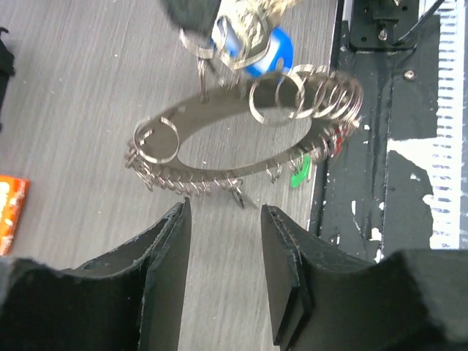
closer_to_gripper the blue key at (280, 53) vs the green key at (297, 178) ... the blue key
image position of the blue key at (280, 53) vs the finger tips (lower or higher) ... higher
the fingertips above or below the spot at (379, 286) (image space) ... above
